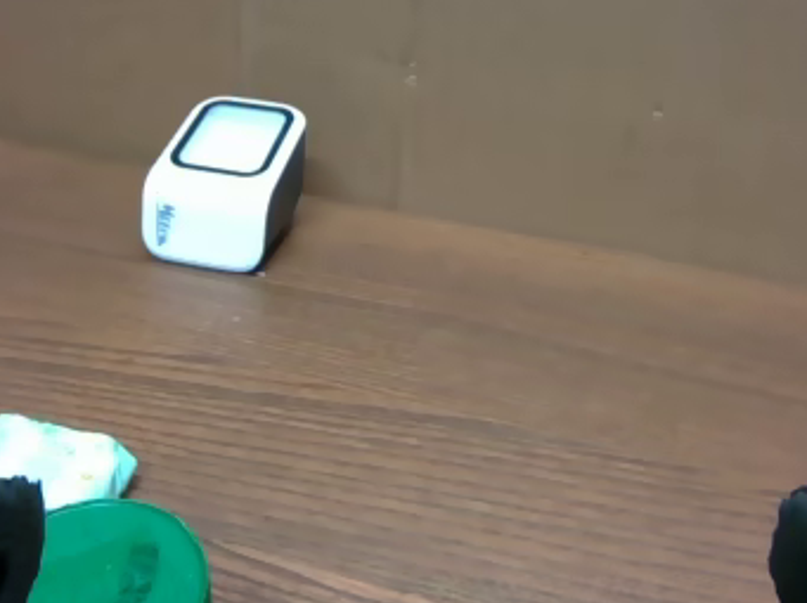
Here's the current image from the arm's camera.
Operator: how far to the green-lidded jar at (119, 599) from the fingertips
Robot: 14.0 cm.
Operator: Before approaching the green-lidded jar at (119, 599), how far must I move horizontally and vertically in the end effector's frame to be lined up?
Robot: 7.5 cm to the left and 9.6 cm down.
